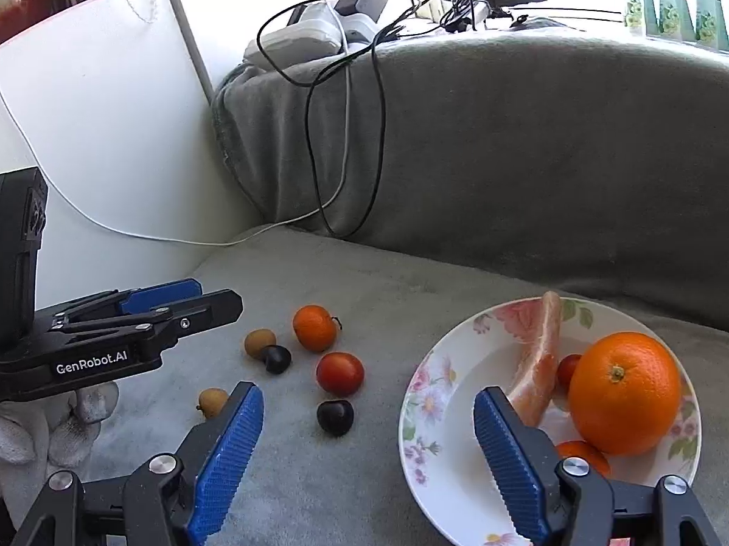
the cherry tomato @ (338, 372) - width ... 0.033 m
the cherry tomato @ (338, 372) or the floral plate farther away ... the cherry tomato
